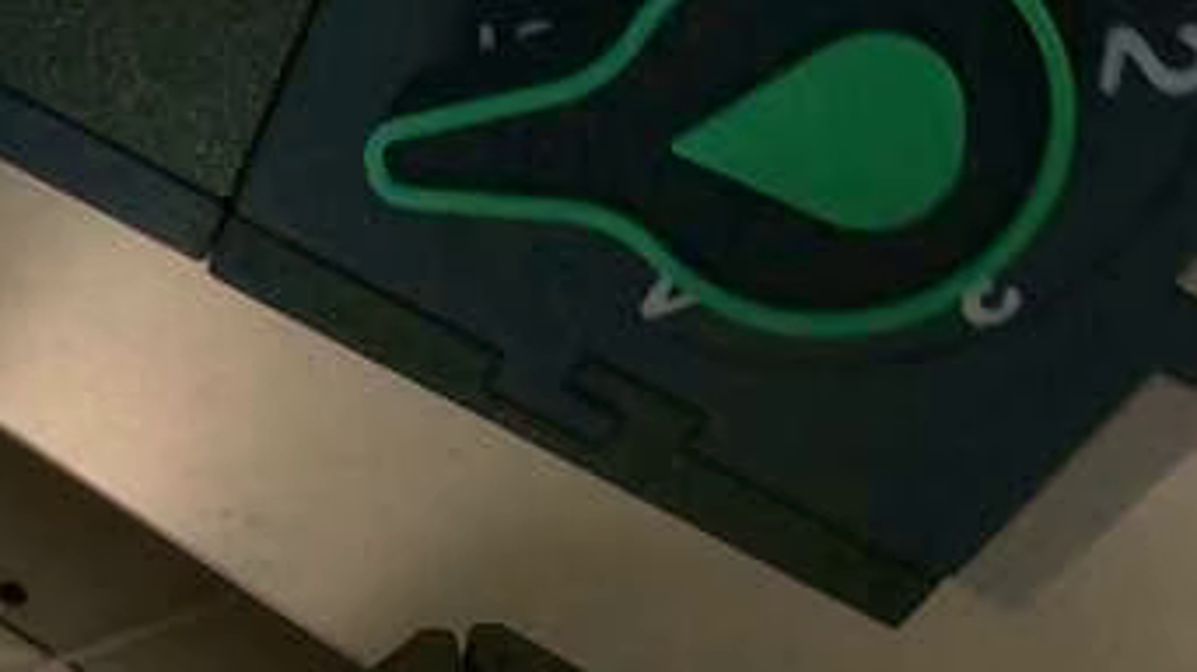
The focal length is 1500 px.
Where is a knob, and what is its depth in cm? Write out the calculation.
Pixel: (817, 145)
Edges: (400, 113), (1076, 113)
Apparent span = 1076 − 400 = 676 px
True span ≈ 6.1 cm
Distance = focal length × true span ÷ apparent span = 1500 × 6.1 ÷ 676 = 13.5 cm
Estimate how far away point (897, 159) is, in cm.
13.4
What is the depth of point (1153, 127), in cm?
14.7
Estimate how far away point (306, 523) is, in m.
0.319
